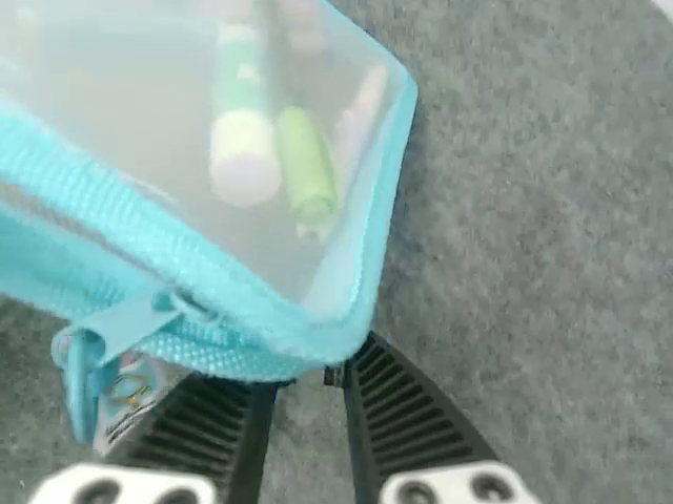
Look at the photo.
Pixel [597, 88] has a depth from the camera of 29.9 cm.
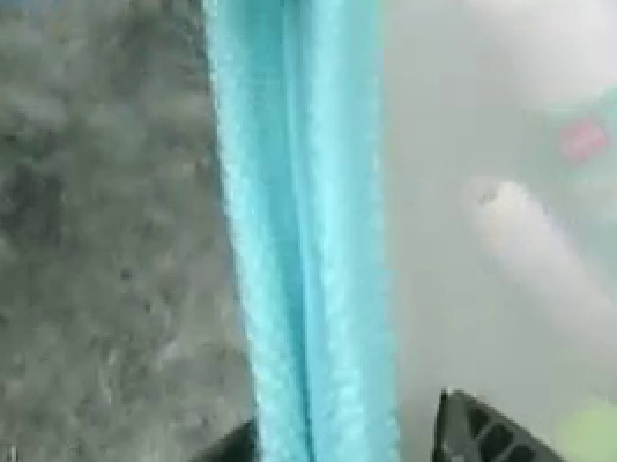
The stationery near [601, 234] has a depth from the camera of 23.8 cm.
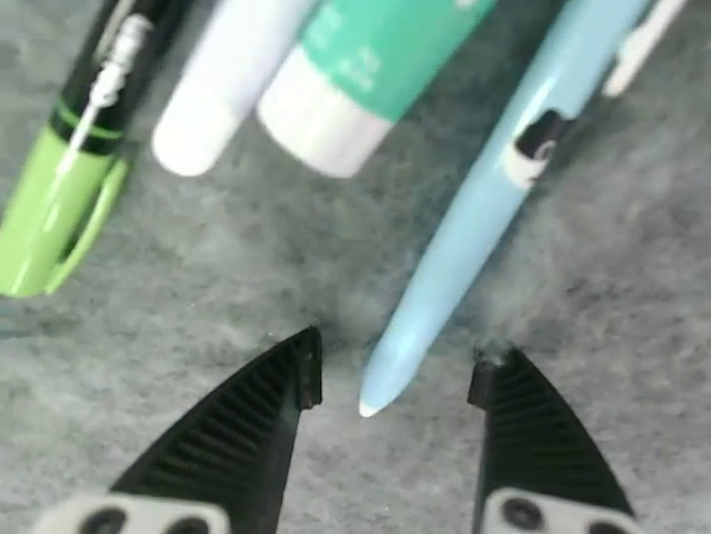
The teal-and-white glue stick near [356, 78] has a depth from the camera of 8.0 cm.
